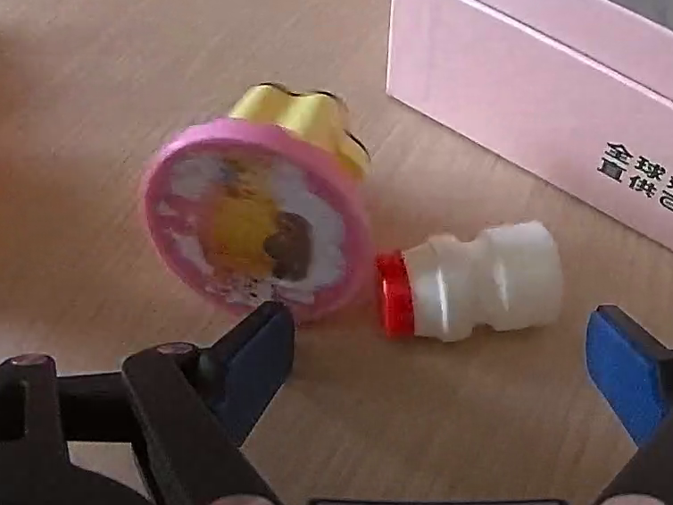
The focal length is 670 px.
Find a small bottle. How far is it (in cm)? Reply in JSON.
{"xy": [445, 287], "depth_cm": 15.4}
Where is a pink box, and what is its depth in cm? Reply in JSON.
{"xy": [525, 37], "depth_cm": 16.9}
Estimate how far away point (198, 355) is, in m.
0.095
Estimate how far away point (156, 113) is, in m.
0.208
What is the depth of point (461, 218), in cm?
19.2
